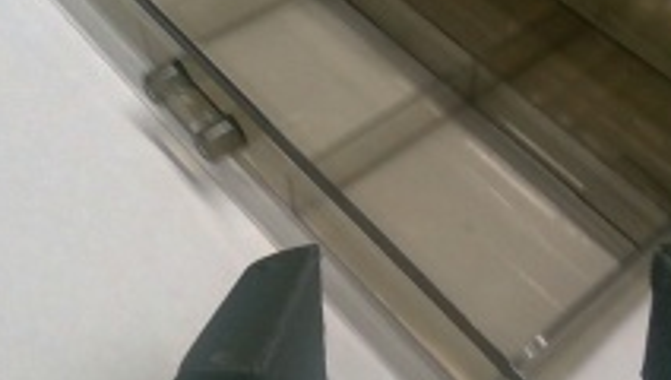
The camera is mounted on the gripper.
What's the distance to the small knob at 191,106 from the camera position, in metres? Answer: 0.189 m
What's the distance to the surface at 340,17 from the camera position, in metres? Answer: 0.237 m
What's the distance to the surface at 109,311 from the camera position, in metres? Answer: 0.172 m
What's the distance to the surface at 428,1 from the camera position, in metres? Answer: 0.232 m
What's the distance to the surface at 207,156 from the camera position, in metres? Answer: 0.184 m
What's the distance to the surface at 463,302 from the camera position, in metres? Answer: 0.172 m
